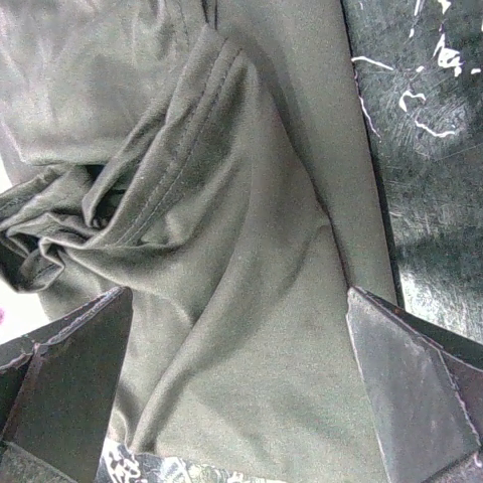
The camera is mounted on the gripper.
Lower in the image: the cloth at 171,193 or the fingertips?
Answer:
The fingertips
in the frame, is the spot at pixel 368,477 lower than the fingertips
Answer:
Yes
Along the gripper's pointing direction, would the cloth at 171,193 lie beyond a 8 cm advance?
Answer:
No
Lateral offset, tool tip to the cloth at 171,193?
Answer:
29 mm to the left
